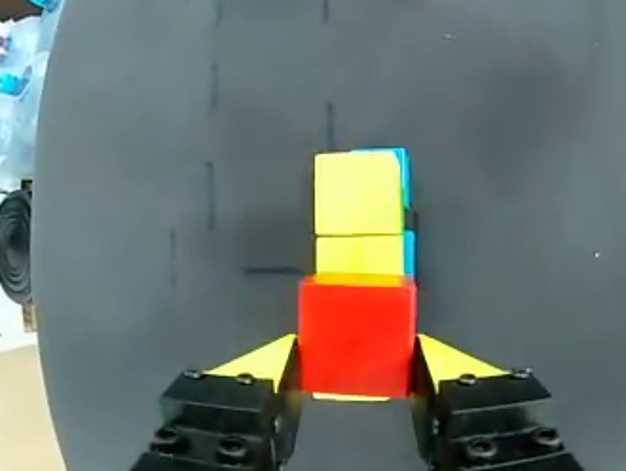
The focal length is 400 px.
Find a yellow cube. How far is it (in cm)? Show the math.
Pixel: (359, 185)
Endpoints: (316, 194), (402, 192)
Span in the image = √((402 - 316)² + (194 - 192)²) = 86 px
Real span ≈ 3.1 cm
Depth = focal length × real span / span in the image = 400 × 3.1 / 86 = 14.4 cm
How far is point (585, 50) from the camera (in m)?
0.22
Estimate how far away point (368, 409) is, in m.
0.22
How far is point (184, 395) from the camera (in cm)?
7.8
